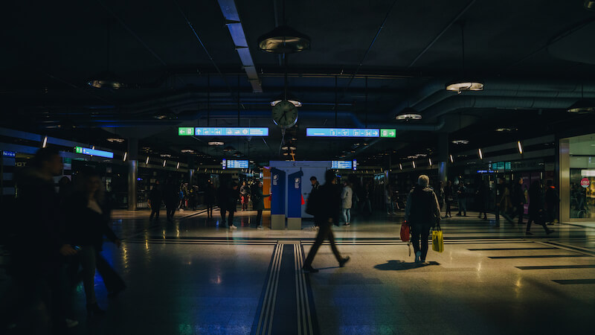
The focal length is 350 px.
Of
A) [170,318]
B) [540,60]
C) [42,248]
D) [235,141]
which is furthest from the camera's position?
[235,141]

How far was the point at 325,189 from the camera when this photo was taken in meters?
6.31

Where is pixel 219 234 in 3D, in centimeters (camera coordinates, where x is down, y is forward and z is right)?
(208, 1081, -240)

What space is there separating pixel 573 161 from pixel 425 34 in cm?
1152

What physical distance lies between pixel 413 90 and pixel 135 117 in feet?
38.0

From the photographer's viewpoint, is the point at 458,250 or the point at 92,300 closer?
the point at 92,300

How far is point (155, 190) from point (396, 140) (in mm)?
17099

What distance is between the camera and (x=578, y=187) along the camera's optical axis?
50.8 feet

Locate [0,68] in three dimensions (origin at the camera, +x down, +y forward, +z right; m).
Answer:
(-3.16, 11.23, -9.52)

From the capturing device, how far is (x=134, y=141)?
21969 millimetres

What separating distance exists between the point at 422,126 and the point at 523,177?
235 inches

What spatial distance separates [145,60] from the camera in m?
10.7

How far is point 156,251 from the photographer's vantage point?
8031 mm

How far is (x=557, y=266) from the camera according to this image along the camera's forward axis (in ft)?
22.5

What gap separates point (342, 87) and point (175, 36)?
21.5 feet

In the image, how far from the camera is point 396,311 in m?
4.34

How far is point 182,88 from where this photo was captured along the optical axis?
1296 cm

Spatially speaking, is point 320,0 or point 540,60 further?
point 540,60

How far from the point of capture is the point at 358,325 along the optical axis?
12.8 feet

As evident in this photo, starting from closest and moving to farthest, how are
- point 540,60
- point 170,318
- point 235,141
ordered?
point 170,318
point 540,60
point 235,141

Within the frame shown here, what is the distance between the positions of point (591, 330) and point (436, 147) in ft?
72.2

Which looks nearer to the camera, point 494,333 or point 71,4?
point 494,333

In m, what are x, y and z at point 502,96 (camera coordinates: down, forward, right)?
(-2.49, 12.28, 7.18)
